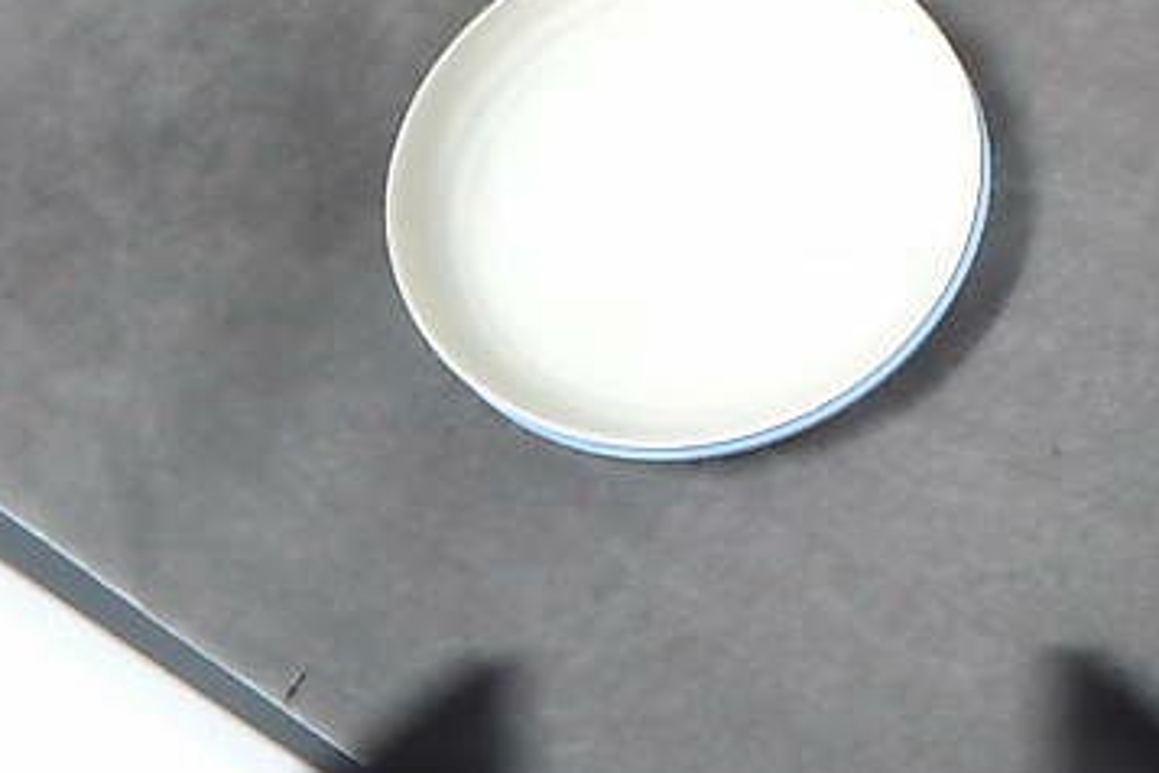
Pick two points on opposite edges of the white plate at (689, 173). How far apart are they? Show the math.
Actual span ≈ 20.2 cm
Edge pixels: (418, 326), (955, 57)
Span in the image = √((955 - 418)² + (326 - 57)²) = 601 px
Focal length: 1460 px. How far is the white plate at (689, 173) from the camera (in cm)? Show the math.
Distance = focal length · actual span / span in the image = 1460 · 20.2 / 601 = 49.1 cm
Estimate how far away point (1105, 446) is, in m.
0.45
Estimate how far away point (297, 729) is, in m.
0.46
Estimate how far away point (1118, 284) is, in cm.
46.9
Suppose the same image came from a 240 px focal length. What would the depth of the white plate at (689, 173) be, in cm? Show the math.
Distance = focal length · actual span / span in the image = 240 · 20.2 / 601 = 8.1 cm
